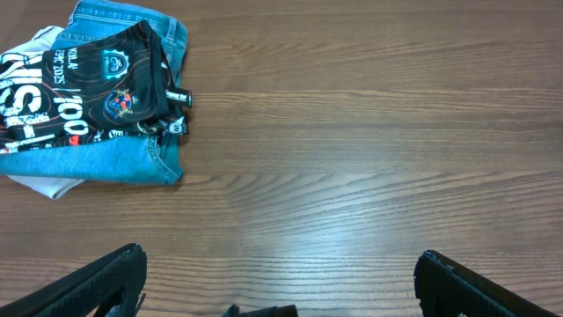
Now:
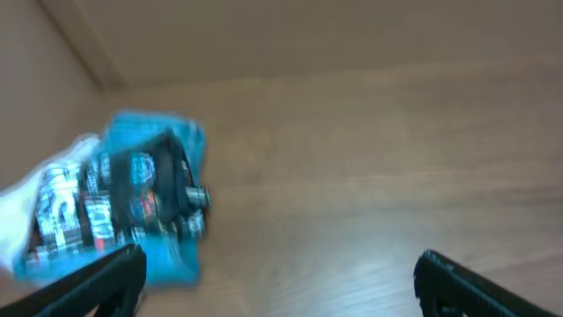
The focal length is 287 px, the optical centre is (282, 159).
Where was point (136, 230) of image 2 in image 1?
[113, 128]
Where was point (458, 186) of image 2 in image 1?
[449, 105]
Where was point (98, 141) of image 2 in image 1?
[61, 29]
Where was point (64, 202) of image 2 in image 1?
[28, 93]
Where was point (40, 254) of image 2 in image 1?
[8, 144]
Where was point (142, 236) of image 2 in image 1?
[120, 134]
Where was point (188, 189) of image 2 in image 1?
[168, 90]
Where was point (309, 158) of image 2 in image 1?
[299, 67]
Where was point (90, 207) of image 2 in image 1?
[58, 100]
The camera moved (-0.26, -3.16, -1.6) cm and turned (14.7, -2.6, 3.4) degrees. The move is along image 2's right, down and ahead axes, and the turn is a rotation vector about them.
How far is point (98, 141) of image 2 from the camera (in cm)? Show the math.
Same point in image 1: (61, 29)
Lens distortion: small
Corrected for the turn = (61, 29) rotated by (-14.7, 2.6, -3.4) degrees = (91, 124)
Parallax in y = 124 - 141 = -17 px
Pixels from centre = 124 - 159 = -35 px
Depth = (focal length × move down - pixels from centre × move ahead) / parallax = (287 × (-3.16) - (-35) × (-1.6)) / (-17) = (-906.92 - 56) / (-17) = -962.92 / (-17) = 56.6 cm
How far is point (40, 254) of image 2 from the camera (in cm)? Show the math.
Same point in image 1: (8, 144)
Lens distortion: small
Corrected for the turn = (8, 144) rotated by (-14.7, 2.6, -3.4) degrees = (27, 233)
Parallax in y = 233 - 254 = -21 px
Pixels from centre = 233 - 159 = 74 px
Depth = (focal length × move down - pixels from centre × move ahead) / parallax = (287 × (-3.16) - 74 × (-1.6)) / (-21) = (-906.92 - (-118.4)) / (-21) = -788.52 / (-21) = 37.5 cm
